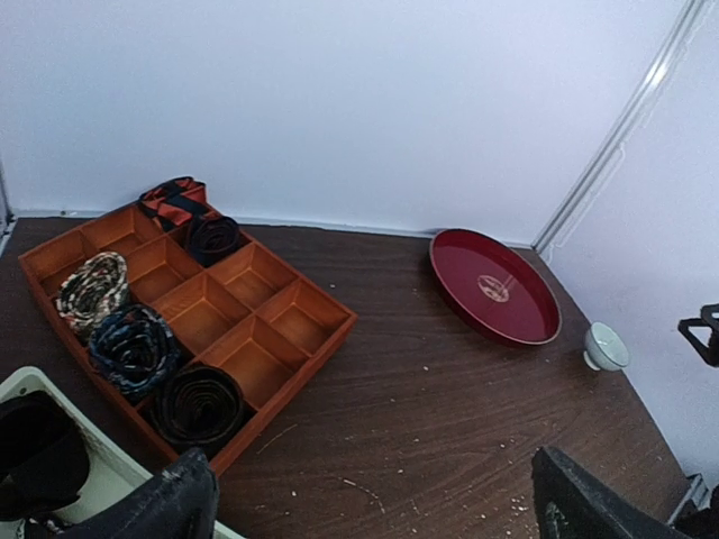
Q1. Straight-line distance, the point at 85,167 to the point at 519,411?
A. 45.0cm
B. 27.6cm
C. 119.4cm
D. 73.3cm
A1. D

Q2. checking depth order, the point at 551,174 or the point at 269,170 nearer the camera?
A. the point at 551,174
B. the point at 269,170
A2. B

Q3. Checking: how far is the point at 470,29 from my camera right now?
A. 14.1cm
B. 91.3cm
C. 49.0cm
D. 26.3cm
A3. C

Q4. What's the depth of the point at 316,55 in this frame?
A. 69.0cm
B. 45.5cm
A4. B

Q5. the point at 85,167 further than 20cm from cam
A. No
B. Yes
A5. B

